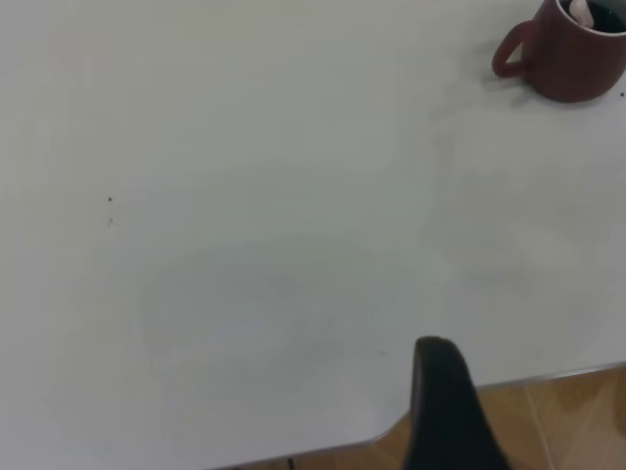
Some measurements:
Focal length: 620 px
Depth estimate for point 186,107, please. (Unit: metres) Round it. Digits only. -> 0.57
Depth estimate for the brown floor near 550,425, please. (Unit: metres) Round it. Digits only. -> 1.32
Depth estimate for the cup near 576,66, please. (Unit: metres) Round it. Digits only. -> 0.52
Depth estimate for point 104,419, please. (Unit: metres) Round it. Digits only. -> 0.45
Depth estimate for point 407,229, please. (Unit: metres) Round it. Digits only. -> 0.51
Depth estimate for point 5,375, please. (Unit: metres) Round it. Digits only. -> 0.47
